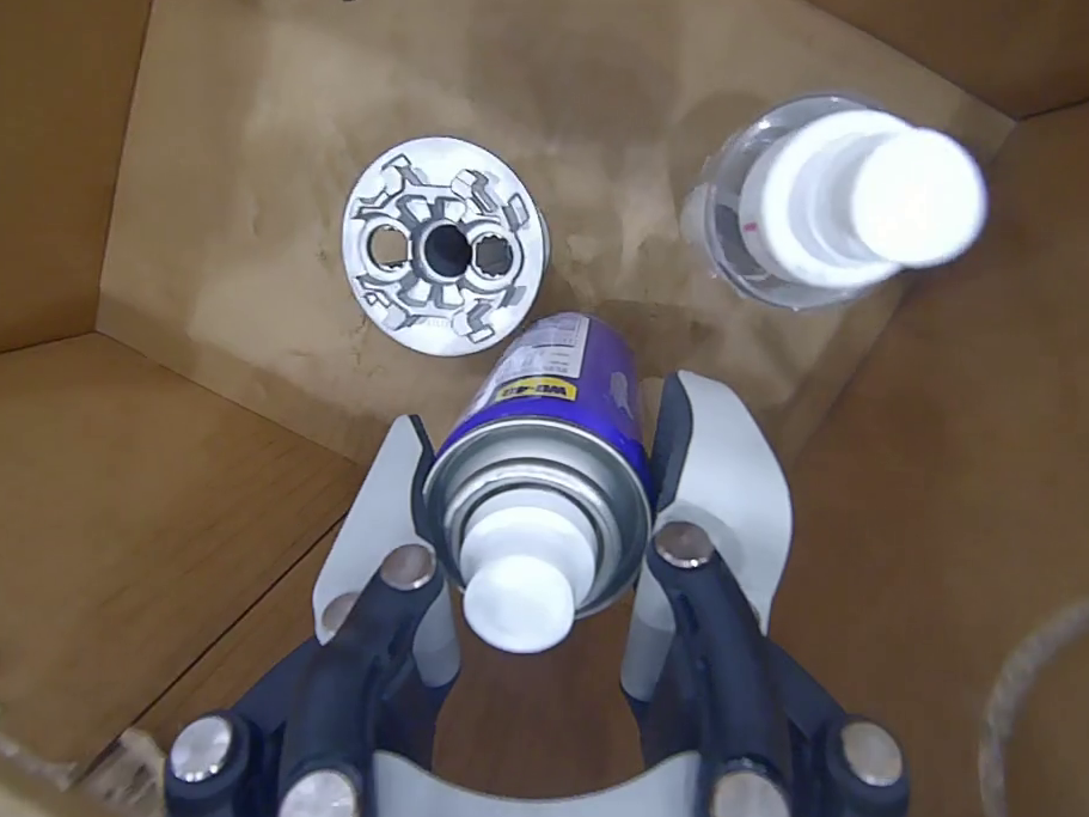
- To approach the small white bottle at (885, 208) from the side away from the white cap at (528, 546), do I come in from the left or right, in the camera view?
- Right
- When passing the white cap at (528, 546) over to the small white bottle at (885, 208), does the object travel rightward in the photo?
- Yes
- If a waterline drawn on the image rose steadily from its bottom edge, which of the white cap at (528, 546) or the small white bottle at (885, 208) would it reach first?
- The white cap
